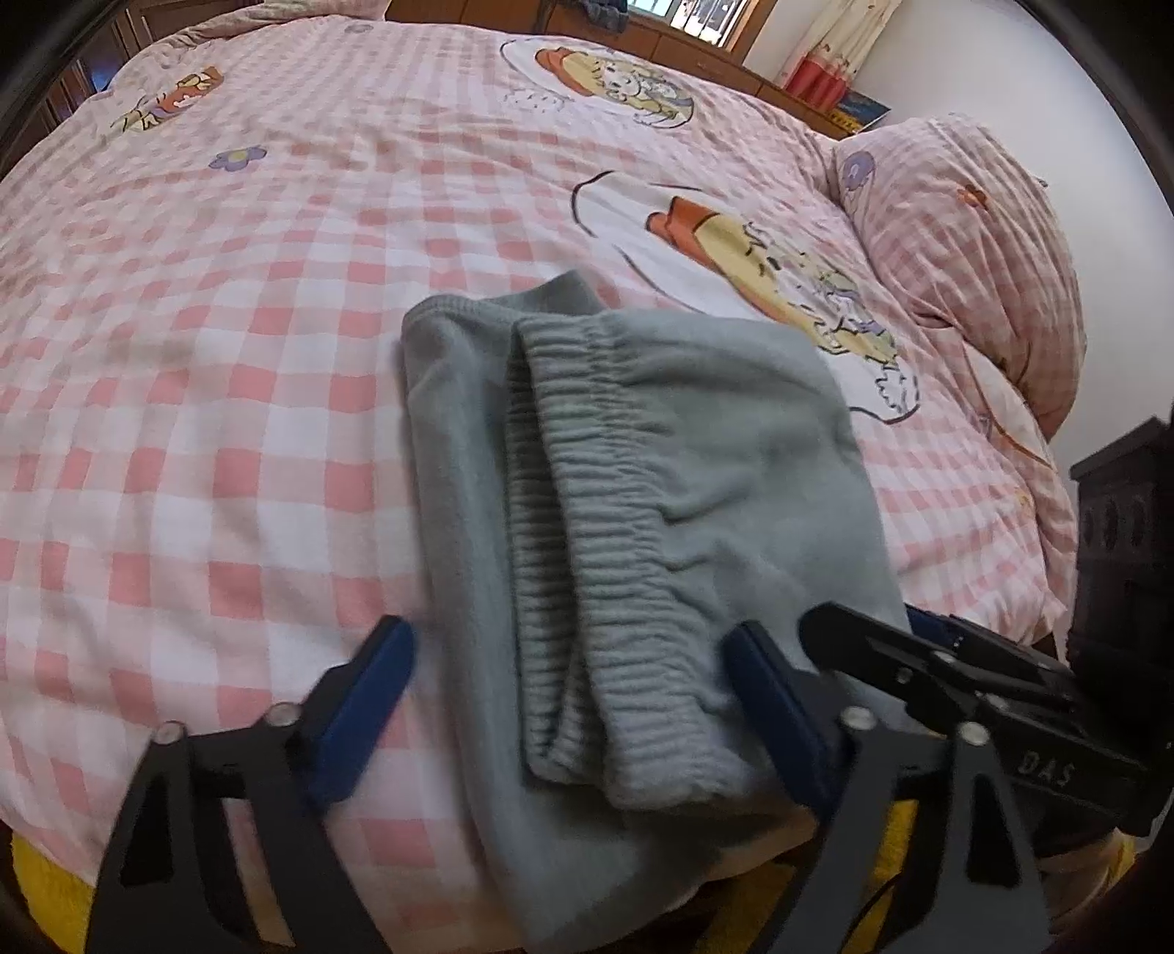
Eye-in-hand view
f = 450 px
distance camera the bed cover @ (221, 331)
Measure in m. 0.125 metres
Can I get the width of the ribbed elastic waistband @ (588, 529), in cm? 3.6 centimetres
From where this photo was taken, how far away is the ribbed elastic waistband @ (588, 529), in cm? 10.1 centimetres
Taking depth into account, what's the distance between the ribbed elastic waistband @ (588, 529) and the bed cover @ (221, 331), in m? 0.156 metres
